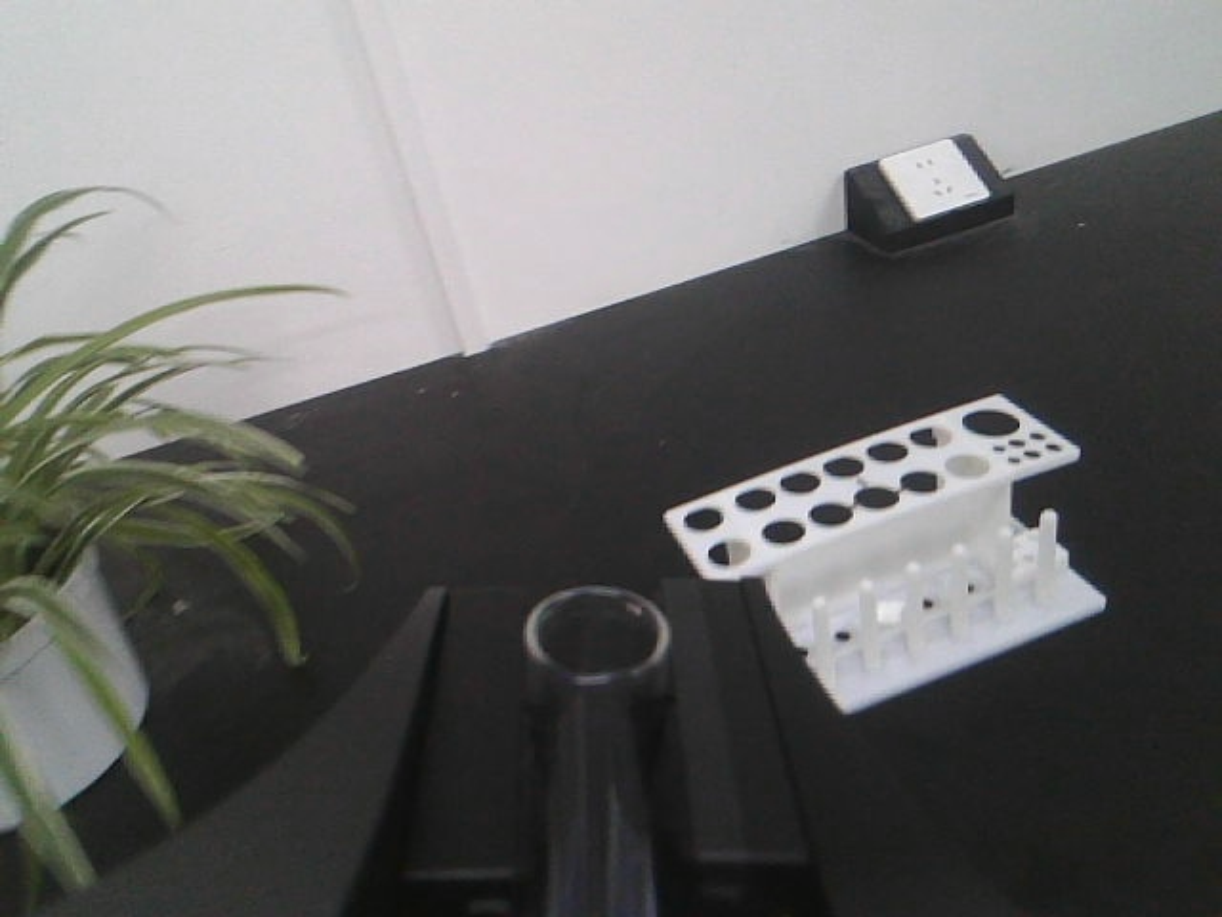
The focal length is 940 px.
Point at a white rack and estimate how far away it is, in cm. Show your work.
Location: (898, 564)
Opposite edges: (855, 442), (944, 674)
Span in the image = √((944 − 855)² + (674 − 442)²) = 248 px
Physical span ≈ 13.5 cm
Depth = focal length × physical span ÷ span in the image = 940 × 13.5 ÷ 248 = 51.2 cm
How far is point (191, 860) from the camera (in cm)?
6.8
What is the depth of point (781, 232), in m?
1.021
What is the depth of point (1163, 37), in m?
1.050
